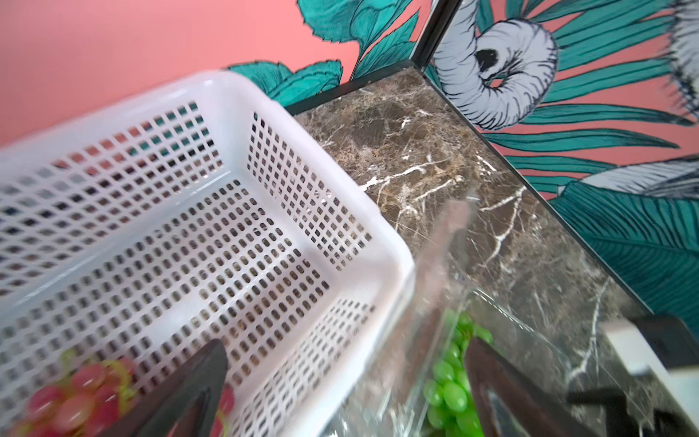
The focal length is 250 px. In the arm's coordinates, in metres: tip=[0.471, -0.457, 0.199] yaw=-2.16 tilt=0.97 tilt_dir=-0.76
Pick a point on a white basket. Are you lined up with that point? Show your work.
White basket: at (188, 228)
Where the gripper would land, going straight down: (305, 350)
Error right in the image ≈ -0.132 m
Error up in the image ≈ 0.110 m
Image right, in the arm's axes = (cos(yaw), sin(yaw)) = (cos(-2.16), sin(-2.16)) = (-0.556, -0.831)
Image up, in the arm's axes = (-sin(yaw), cos(yaw)) = (0.831, -0.556)
Move = error right * image right + error up * image up = -0.132 * (-0.556, -0.831) + 0.110 * (0.831, -0.556) = (0.165, 0.049) m
New position = tip + move = (0.471, -0.457) + (0.165, 0.049) = (0.636, -0.408) m
Distance to move = sqrt(0.165^2 + 0.049^2) = 0.172 m
Lined up (within 0.02 m)? 0.172 >= 0.02, so no
